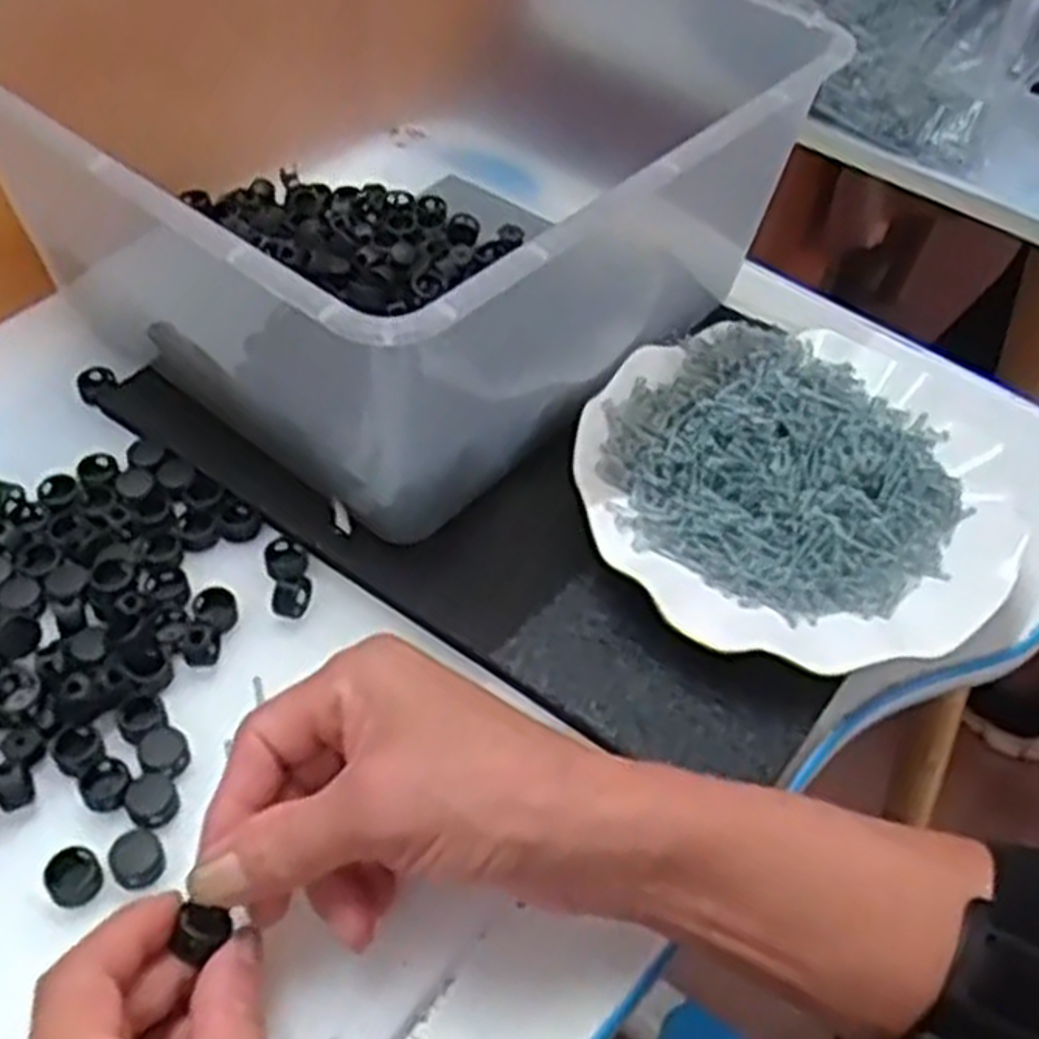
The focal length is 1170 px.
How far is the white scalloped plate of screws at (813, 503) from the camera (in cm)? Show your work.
Opposite edges: (584, 513), (1020, 516)
True span ≈ 18.5 cm
Span in pixels = √((1020 - 584)² + (516 - 513)²) = 436 px
Distance = focal length × true span / span in pixels = 1170 × 18.5 / 436 = 49.6 cm
